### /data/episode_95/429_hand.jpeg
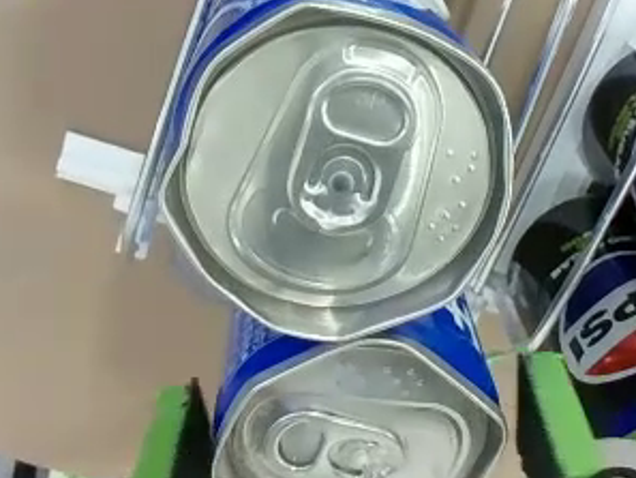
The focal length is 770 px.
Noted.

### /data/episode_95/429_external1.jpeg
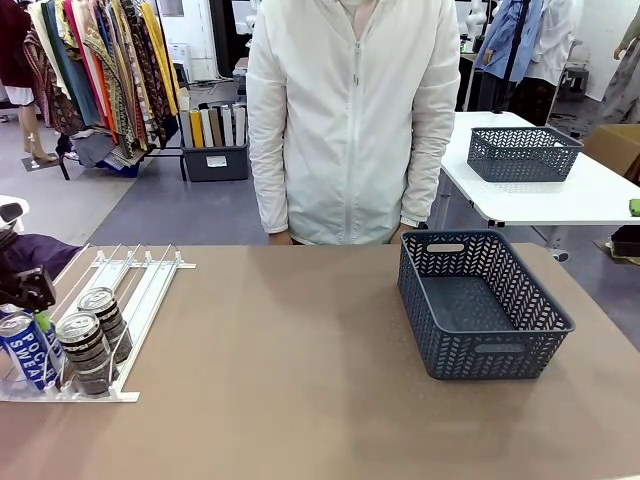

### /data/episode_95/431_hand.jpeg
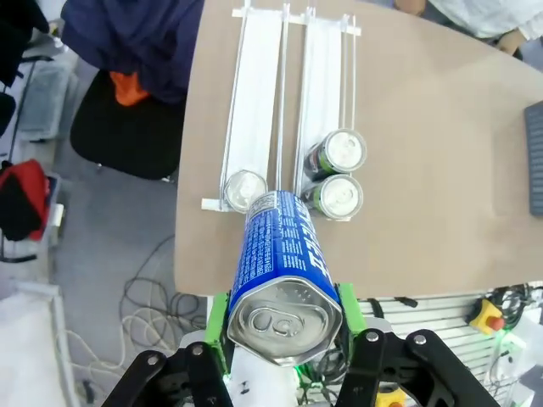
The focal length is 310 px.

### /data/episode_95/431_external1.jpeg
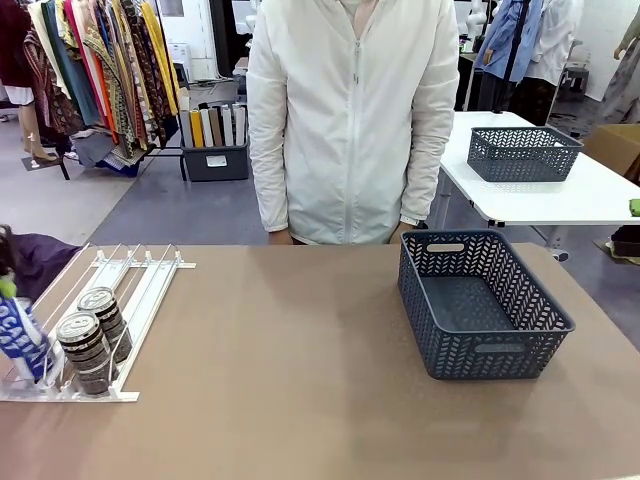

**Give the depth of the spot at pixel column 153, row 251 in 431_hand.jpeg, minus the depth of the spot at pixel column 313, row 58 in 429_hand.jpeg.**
126.9 cm

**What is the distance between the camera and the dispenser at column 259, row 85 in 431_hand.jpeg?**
49.2 cm

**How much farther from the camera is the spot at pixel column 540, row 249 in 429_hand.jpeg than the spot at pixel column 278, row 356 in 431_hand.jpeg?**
12.1 cm

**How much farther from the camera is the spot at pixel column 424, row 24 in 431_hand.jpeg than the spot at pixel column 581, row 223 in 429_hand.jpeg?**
28.9 cm

